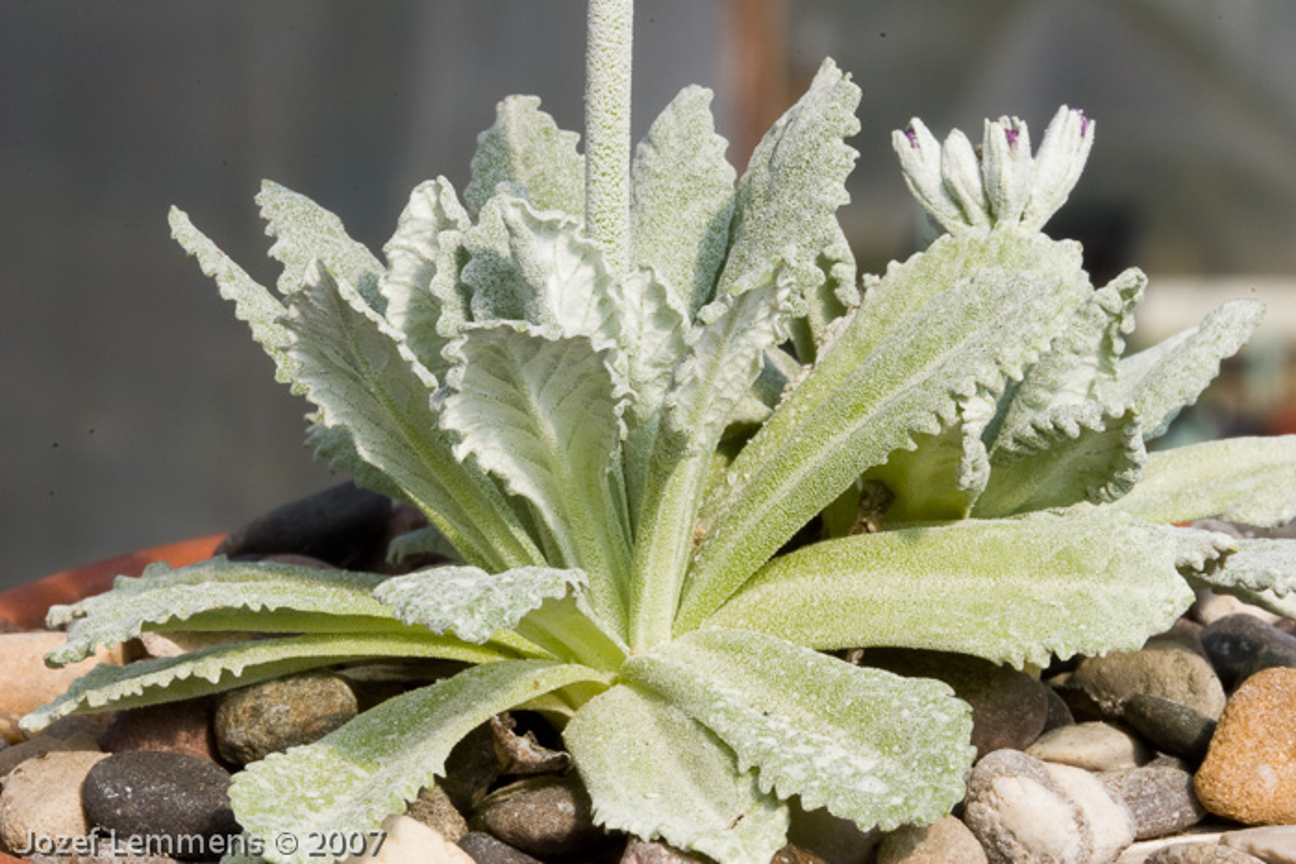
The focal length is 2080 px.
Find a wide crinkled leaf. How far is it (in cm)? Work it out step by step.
Location: (976, 587)
Edges: (710, 620), (1183, 583)
Size in pixels = √((1183 − 710)² + (620 − 583)²) = 474 px
Physical size ≈ 5.4 cm
Depth = focal length × physical size ÷ size in pixels = 2080 × 5.4 ÷ 474 = 23.7 cm
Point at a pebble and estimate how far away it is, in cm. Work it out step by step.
Location: (982, 691)
Edges: (871, 648), (1043, 726)
Size in pixels = √((1043 − 871)² + (726 − 648)²) = 189 px
Physical size ≈ 2.2 cm
Depth = focal length × physical size ÷ size in pixels = 2080 × 2.2 ÷ 189 = 24.2 cm
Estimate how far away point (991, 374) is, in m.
0.230
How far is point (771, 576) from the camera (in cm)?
25.4
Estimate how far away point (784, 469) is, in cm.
24.9
